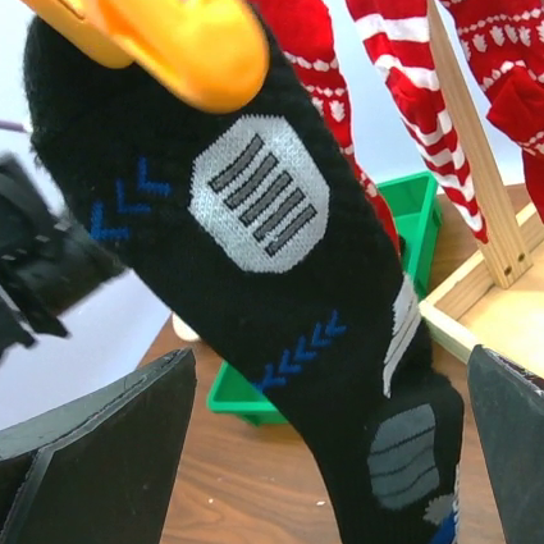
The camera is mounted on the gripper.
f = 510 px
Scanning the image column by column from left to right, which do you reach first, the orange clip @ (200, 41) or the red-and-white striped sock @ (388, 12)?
the orange clip
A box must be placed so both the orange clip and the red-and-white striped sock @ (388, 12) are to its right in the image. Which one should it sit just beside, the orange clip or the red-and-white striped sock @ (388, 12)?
the orange clip
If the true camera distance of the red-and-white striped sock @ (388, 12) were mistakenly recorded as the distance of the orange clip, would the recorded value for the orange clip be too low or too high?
too high
